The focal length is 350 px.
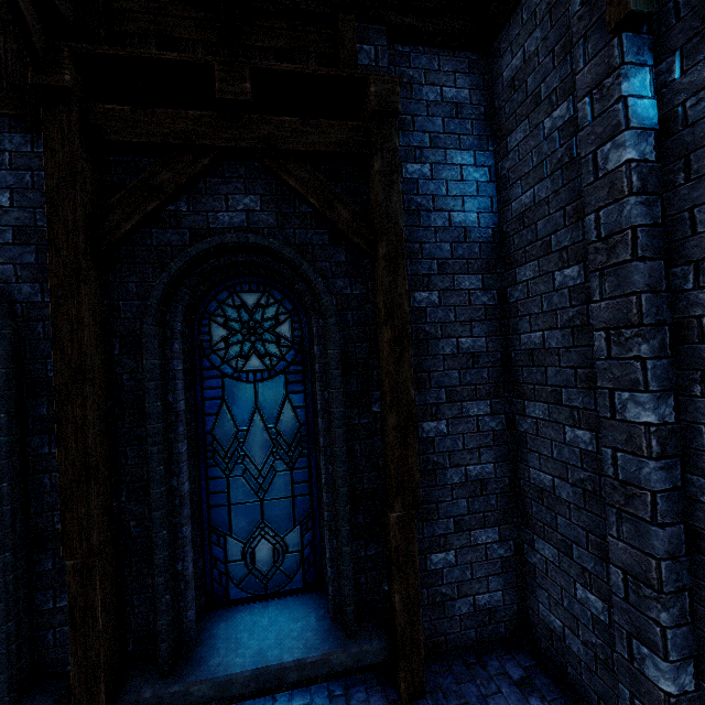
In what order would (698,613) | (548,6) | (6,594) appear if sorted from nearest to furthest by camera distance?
1. (698,613)
2. (6,594)
3. (548,6)

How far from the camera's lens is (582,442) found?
10.6ft

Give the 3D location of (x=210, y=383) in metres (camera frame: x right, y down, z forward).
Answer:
(-1.61, 0.36, 4.00)

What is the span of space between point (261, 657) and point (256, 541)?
1.03 metres

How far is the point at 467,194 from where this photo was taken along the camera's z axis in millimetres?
4227

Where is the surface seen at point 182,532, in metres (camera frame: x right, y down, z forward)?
(-1.68, 1.78, 3.48)

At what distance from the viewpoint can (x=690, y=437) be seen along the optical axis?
255cm

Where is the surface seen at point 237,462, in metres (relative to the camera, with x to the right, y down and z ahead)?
(-1.32, 1.25, 4.03)

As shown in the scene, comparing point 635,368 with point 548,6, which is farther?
point 548,6

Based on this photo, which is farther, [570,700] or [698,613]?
[570,700]

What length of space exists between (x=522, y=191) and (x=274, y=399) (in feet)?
11.8

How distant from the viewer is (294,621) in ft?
12.4

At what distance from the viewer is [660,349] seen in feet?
8.50

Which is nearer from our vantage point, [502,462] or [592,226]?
[592,226]

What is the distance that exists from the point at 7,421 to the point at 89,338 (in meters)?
1.04

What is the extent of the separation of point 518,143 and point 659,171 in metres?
1.61

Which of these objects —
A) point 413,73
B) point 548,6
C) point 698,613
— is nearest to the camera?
point 698,613

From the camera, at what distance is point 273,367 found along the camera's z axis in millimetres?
4137

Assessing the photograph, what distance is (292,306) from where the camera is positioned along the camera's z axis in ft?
13.8

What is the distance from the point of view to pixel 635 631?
9.05ft

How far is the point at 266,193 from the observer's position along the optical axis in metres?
3.78

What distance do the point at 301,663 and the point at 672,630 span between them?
306 centimetres

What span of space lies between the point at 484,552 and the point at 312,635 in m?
2.10
